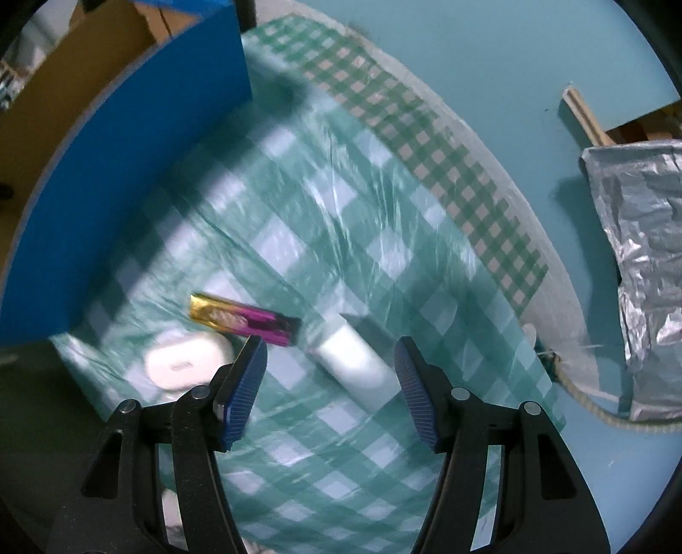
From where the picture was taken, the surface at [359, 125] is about 20 cm away.
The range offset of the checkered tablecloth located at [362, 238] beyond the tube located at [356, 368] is 5 cm.
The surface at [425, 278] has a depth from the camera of 20 cm.
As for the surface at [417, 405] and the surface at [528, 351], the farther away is the surface at [528, 351].
